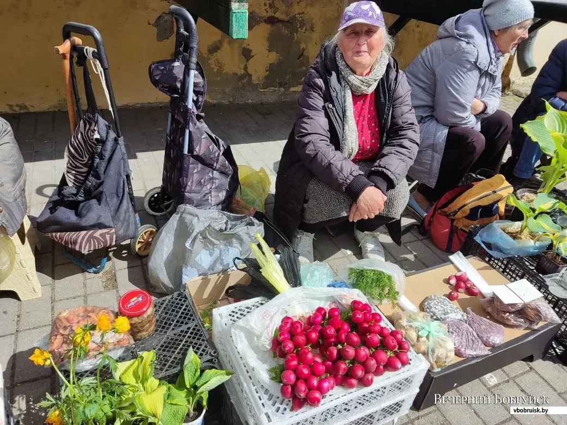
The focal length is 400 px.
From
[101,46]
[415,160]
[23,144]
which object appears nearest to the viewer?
[101,46]

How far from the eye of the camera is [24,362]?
2.13 meters

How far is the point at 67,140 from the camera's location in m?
4.42

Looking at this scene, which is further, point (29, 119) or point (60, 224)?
point (29, 119)

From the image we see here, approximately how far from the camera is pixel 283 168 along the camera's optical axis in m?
2.91

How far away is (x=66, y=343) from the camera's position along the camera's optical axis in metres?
1.77

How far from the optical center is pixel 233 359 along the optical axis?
177cm

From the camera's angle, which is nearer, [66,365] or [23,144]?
[66,365]

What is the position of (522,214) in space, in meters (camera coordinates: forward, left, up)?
(3.18, -1.90, -0.02)

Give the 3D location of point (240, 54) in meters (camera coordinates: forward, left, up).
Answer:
(5.50, 0.60, 2.18)

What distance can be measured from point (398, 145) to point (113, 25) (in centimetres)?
388

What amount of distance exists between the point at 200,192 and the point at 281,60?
371cm

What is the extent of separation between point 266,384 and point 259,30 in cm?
499

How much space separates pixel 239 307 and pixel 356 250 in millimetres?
1504

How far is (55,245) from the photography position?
2.94m

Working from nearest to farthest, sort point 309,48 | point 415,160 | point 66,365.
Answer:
point 66,365
point 415,160
point 309,48

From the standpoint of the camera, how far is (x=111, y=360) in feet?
5.03

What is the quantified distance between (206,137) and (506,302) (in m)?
2.12

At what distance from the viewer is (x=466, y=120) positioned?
3266mm

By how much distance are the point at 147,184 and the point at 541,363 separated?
3400mm

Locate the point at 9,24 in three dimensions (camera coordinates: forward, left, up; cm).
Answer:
(437, 300, 206)

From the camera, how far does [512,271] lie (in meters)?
2.73
